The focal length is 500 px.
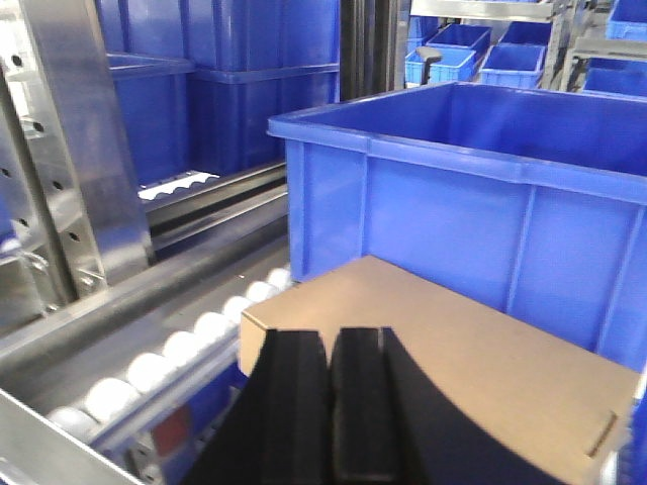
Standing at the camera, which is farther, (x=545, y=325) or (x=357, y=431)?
(x=545, y=325)

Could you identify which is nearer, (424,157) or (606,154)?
(424,157)

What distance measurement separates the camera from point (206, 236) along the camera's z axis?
571mm

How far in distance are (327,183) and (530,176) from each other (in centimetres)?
19.0

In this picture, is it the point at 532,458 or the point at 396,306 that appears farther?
the point at 396,306

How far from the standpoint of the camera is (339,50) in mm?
955

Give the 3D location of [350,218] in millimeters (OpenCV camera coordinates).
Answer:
(27, -6, 478)

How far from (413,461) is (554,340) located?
315 millimetres

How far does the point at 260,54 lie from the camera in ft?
2.67

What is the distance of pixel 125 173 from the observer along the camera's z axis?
0.45 m

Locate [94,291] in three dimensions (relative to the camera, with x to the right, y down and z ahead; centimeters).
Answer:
(-20.8, 6.1, 46.6)

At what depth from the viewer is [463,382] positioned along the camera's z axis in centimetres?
31.4

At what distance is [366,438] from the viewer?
8.1cm

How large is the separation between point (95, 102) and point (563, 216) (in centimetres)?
36.6

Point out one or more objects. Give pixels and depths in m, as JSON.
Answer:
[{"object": "white rollers", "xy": [191, 338], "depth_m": 0.440}, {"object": "cardboard box", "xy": [456, 354], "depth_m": 0.336}, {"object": "blue bin", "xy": [484, 192], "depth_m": 0.383}]

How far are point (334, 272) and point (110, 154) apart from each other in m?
0.21

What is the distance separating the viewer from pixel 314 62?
934 mm

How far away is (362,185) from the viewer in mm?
453
